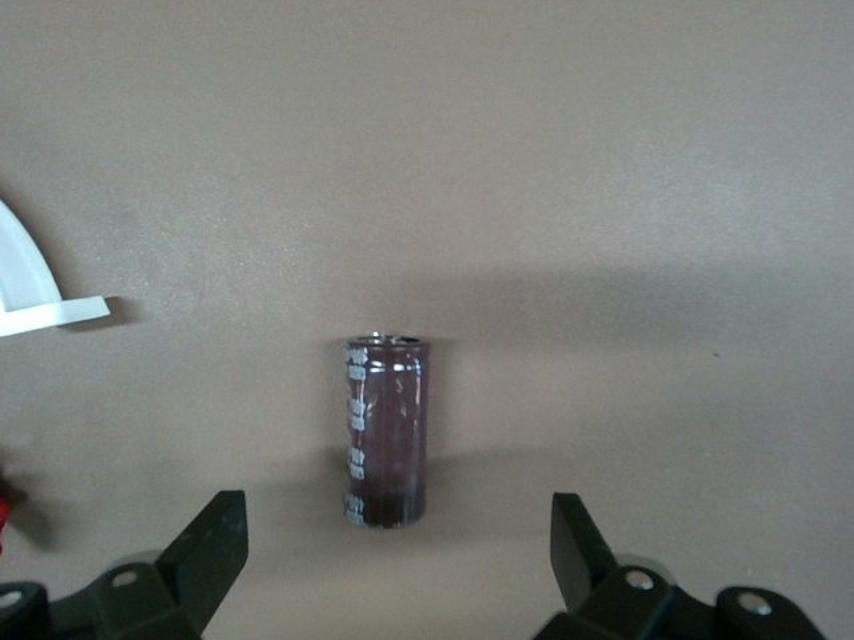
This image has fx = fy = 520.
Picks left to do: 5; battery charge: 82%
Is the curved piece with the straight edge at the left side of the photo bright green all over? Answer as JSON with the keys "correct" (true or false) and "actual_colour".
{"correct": false, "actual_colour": "white"}
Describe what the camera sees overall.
A dark brown cylindrical capacitor with pale printed markings sits on a plain beige-grey surface, between and beyond a pair of black gripper fingers. Part of a white curved piece with a straight edge shows at the left side, and a bit of something red is cut off below it.
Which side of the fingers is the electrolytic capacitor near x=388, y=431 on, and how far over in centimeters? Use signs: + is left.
+0.3
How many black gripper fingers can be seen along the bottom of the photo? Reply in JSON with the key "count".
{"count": 2}
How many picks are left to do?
There are 5 picks left to do.
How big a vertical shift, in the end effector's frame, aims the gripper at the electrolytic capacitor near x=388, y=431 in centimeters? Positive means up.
+2.8
